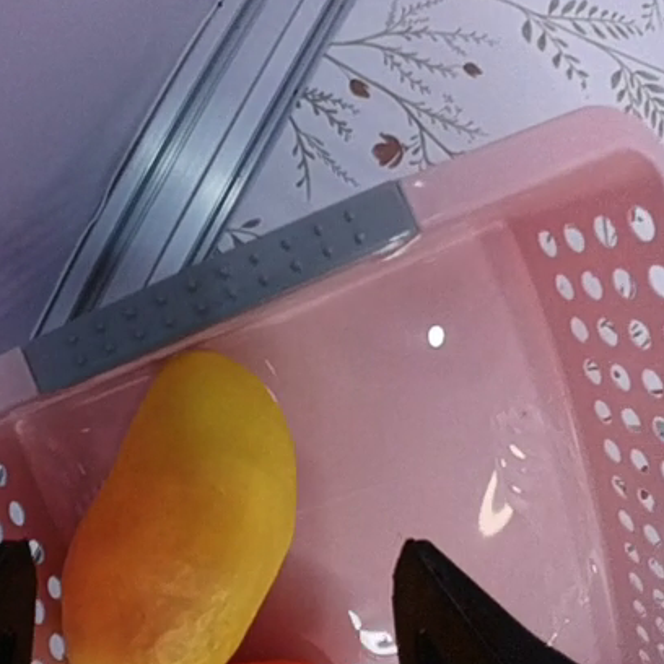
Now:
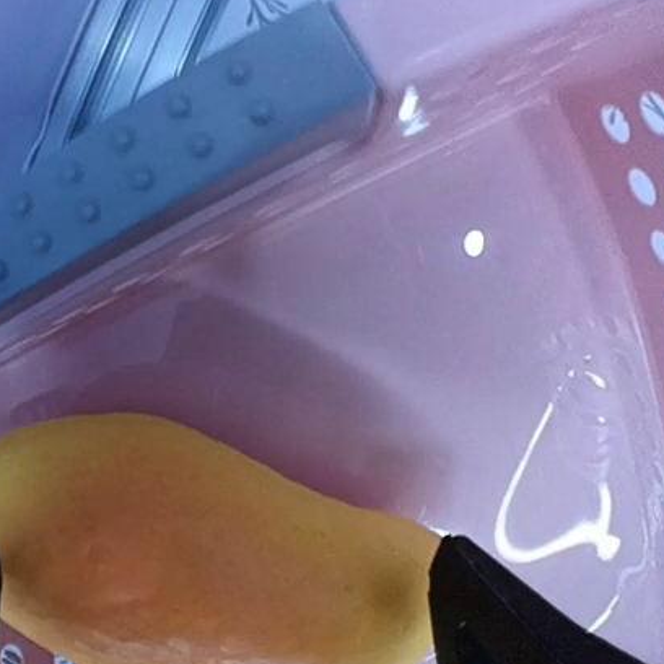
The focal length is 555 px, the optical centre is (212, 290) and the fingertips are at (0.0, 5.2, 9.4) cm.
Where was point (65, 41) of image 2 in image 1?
[124, 141]
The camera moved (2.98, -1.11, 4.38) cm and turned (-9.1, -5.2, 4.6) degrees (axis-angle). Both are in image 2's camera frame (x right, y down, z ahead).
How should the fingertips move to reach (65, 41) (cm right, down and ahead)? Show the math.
Same point in image 1: (124, 141)
Lens distortion: too large to triangulate
Estimated depth ≈ 17.8 cm
Right of the camera ≈ -5.2 cm
Down from the camera ≈ -8.8 cm
From the fingertips = (right, down, depth) − fingertips = (-5.2, -8.8, 17.8) − (0.0, 5.2, 9.4) = (-5.2, -14.0, 8.4) cm
Would the fingertips close on that exact spot? no
